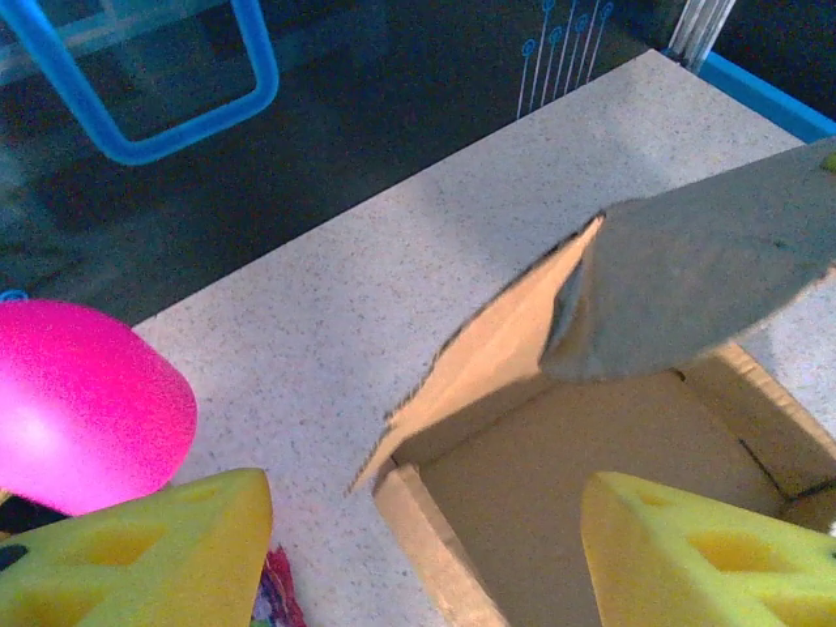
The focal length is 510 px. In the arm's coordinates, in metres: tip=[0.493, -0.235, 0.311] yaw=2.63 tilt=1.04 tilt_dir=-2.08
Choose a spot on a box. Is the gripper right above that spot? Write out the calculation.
Box: at (602, 365)
Spot straight below the gripper: (427, 598)
Error right in the picture ≈ 0.036 m
Error up in the picture ≈ 0.026 m
Picture right, in the arm's axes = (cos(yaw), sin(yaw)) = (cos(2.63), sin(2.63)) = (-0.872, 0.490)
Picture up, in the arm's axes = (-sin(yaw), cos(yaw)) = (-0.490, -0.872)
Move = error right · picture right + error up · picture up = 0.036 · (-0.872, 0.490) + 0.026 · (-0.490, -0.872) = (-0.044, -0.005) m
Target = tip + move = (0.493, -0.235) + (-0.044, -0.005) = (0.449, -0.240) m
Length of the move = √((-0.044)² + (-0.005)²) = 0.044 m
Lined up (within 0.02 m)? 0.044 ≥ 0.02, so no
